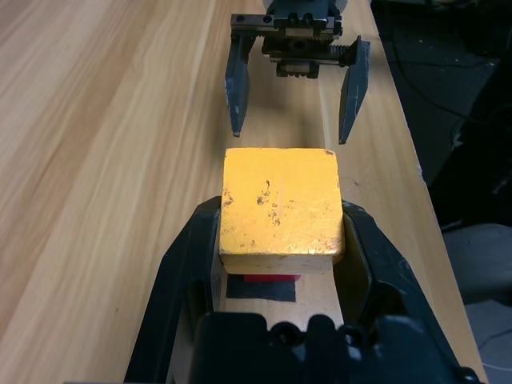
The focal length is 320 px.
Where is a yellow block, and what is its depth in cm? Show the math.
Location: (280, 205)
Edge pixels: (221, 211), (341, 211)
Size in pixels = 341 - 221 = 120 px
Physical size ≈ 3.9 cm
Depth = focal length × physical size / size in pixels = 320 × 3.9 / 120 = 10.4 cm
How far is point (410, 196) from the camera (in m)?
0.280
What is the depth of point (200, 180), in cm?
28.0
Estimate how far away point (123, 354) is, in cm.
19.9
